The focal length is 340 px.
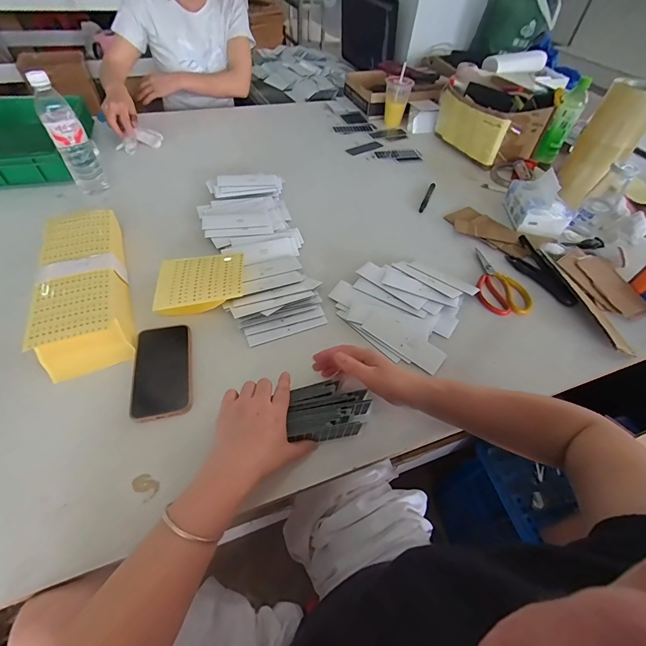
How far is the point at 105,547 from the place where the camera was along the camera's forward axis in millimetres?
365

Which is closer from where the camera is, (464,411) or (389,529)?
(464,411)

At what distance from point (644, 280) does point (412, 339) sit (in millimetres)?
491

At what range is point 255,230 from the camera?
2.263 ft

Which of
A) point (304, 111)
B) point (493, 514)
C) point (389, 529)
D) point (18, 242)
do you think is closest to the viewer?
point (389, 529)

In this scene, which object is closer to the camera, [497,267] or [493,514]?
[497,267]

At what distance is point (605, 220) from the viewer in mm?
786

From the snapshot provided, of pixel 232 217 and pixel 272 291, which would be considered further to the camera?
pixel 232 217

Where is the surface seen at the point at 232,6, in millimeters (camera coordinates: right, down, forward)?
(-285, -999, 1067)

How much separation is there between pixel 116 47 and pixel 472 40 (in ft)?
4.36

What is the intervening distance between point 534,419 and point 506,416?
29 mm

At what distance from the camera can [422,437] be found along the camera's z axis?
859 millimetres

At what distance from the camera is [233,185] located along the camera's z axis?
775 millimetres

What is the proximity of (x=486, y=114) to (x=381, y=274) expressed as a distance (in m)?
0.60

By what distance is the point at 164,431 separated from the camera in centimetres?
43.9

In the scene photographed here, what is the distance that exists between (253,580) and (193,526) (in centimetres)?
75.1

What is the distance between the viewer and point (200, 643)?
1.225ft

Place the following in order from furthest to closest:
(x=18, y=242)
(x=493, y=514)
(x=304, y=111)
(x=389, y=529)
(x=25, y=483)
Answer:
(x=304, y=111) → (x=493, y=514) → (x=18, y=242) → (x=389, y=529) → (x=25, y=483)

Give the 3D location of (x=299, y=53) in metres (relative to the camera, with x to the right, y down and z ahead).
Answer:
(-0.107, -1.223, 1.538)

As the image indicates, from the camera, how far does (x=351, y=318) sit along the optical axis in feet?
1.88

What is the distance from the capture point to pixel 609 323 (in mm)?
594

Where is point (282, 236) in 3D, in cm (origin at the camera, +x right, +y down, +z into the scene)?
(-8.1, -17.6, 68.7)

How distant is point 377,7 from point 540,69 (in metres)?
0.63
